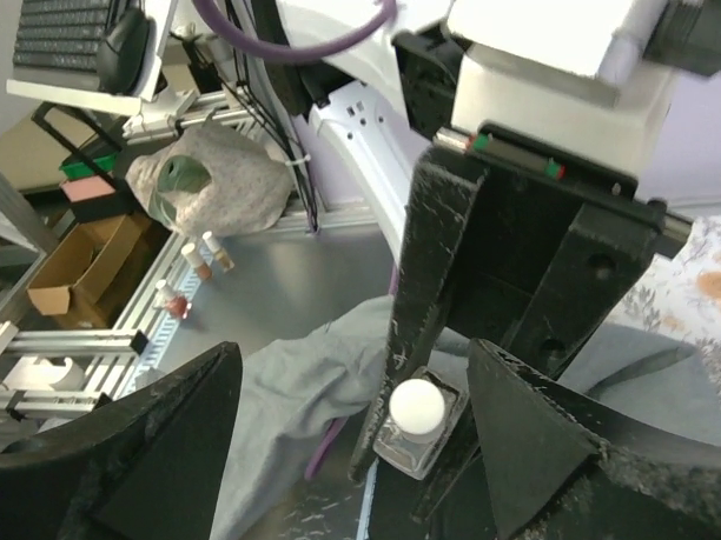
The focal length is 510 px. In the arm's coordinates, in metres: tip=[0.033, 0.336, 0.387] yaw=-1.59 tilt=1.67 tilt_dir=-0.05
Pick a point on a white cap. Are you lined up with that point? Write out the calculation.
White cap: pixel (415, 400)
Going straight down, the gripper lands at: (387, 425)
Error right in the image ~ 0.015 m
Error up in the image ~ -0.014 m (measured in the arm's xy plane; from this camera angle, the point appears above the landing spot)
Image right, in the arm's axes = (cos(yaw), sin(yaw)) = (cos(-1.59), sin(-1.59)) = (-0.019, -1.000)
Image up, in the arm's axes = (-sin(yaw), cos(yaw)) = (1.000, -0.019)
Move = error right * image right + error up * image up = 0.015 * (-0.019, -1.000) + (-0.014) * (1.000, -0.019) = (-0.014, -0.015) m
New position = tip + move = (0.033, 0.336) + (-0.014, -0.015) = (0.019, 0.321) m
Length of the move = sqrt((-0.014)**2 + (-0.015)**2) = 0.021 m
Lined up (within 0.02 m)? 0.021 >= 0.02, so no
